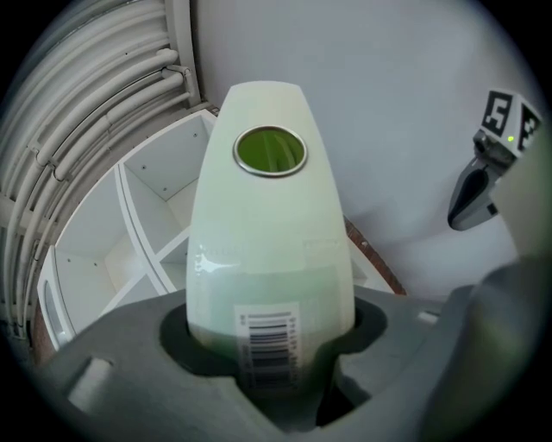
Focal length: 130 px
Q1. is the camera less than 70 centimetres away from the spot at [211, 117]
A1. Yes

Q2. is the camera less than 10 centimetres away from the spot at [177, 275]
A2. No

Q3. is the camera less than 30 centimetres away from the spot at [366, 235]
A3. No

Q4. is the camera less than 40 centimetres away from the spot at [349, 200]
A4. No

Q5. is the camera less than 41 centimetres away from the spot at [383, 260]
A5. No

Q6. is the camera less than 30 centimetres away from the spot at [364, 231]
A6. No

